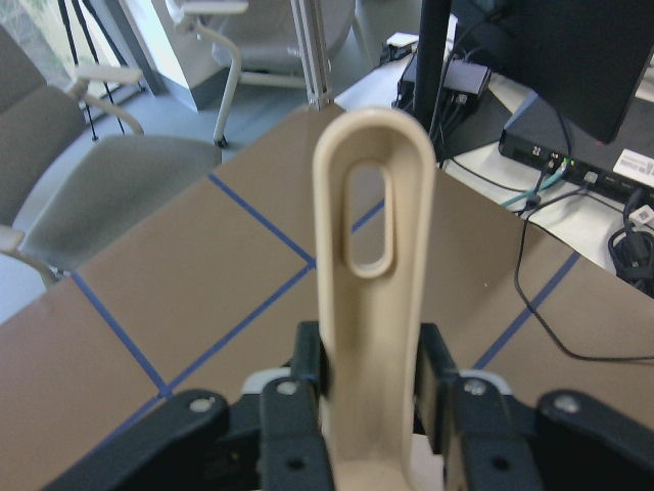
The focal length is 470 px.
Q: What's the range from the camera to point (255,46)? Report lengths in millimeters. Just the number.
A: 1557
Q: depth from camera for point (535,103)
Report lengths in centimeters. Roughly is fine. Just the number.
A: 81
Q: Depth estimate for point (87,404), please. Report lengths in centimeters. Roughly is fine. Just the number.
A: 57
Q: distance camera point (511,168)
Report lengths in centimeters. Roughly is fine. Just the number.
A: 80
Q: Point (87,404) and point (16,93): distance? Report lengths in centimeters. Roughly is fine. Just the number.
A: 94
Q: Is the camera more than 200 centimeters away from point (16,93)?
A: no
